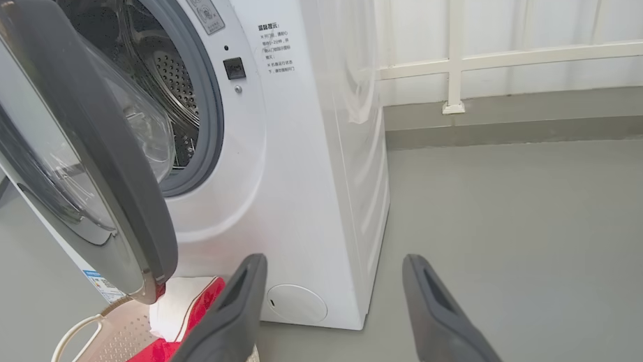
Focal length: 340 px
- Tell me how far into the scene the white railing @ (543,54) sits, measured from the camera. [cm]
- 97.5 centimetres
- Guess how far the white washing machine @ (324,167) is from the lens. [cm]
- 39.8 centimetres
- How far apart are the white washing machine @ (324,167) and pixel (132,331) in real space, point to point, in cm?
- 46.8 centimetres
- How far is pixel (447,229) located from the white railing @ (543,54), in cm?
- 62.6 centimetres
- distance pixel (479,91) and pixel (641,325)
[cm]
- 83.6 centimetres
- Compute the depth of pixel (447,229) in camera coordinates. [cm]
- 74.6 centimetres
